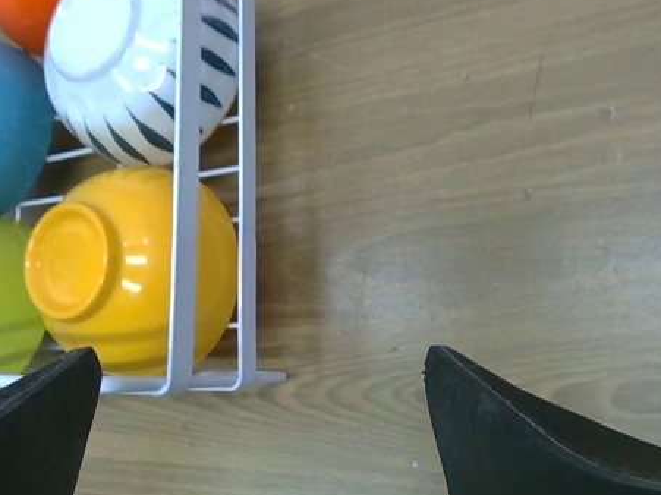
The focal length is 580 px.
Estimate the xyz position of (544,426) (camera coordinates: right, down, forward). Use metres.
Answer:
(0.034, 0.028, 0.091)

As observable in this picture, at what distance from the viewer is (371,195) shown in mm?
308

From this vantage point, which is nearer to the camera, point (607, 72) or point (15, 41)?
point (607, 72)

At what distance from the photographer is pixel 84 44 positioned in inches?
10.47

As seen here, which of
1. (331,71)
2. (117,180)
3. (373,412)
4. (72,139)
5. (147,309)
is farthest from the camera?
(72,139)

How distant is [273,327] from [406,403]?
0.084 meters

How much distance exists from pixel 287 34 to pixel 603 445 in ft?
1.014

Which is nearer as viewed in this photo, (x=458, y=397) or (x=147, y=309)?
(x=458, y=397)

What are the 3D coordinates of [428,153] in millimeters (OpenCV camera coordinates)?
(49, -48, 301)

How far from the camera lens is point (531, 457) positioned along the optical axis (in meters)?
0.087

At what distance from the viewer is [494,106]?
292 mm

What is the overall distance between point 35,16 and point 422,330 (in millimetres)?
277

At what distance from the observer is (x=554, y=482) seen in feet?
0.260

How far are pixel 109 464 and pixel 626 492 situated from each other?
348mm

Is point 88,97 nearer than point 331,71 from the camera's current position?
Yes

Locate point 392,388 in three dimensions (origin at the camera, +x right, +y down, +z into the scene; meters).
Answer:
(0.031, 0.071, 0.287)

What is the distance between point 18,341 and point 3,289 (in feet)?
0.102

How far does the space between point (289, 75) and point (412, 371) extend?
0.181 m

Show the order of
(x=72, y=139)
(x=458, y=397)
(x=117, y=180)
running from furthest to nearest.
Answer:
(x=72, y=139), (x=117, y=180), (x=458, y=397)

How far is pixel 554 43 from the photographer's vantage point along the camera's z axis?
287 millimetres

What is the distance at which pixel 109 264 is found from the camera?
23.7cm

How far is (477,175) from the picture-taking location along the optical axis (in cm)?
29.0

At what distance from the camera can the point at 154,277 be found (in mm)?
242
